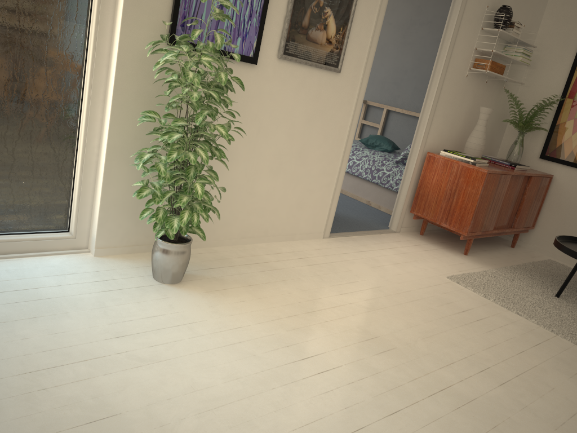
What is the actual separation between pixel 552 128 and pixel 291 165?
9.16ft

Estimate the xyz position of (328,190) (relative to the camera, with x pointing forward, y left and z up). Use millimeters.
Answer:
(3563, -287, 157)

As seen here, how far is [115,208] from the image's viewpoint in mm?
2564

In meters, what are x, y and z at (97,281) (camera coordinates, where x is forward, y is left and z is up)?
(2.32, 0.89, -0.32)

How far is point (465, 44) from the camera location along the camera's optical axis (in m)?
4.01

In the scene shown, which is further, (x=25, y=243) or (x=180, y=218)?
(x=25, y=243)

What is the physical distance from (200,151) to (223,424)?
112 centimetres

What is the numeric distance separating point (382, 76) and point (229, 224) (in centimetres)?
372

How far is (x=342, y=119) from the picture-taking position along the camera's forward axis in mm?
3405

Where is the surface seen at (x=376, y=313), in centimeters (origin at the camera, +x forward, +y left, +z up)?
(265, -47, -53)

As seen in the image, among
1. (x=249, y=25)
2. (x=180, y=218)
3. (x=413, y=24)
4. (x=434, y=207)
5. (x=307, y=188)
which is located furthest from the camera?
(x=413, y=24)

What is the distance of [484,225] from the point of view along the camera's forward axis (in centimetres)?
403

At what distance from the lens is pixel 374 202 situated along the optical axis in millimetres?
5029

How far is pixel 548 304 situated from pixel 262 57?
243cm

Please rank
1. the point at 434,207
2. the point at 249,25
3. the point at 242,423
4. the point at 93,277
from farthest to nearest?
the point at 434,207 → the point at 249,25 → the point at 93,277 → the point at 242,423

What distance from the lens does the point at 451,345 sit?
2.48 metres

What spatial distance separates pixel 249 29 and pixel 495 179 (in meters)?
2.29

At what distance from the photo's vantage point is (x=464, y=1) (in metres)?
3.80

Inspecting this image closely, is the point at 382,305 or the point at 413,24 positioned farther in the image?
the point at 413,24

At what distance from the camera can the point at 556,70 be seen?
180 inches

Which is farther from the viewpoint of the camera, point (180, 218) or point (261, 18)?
point (261, 18)

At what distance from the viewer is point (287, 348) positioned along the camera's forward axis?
2123 mm

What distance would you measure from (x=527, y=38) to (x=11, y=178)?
173 inches
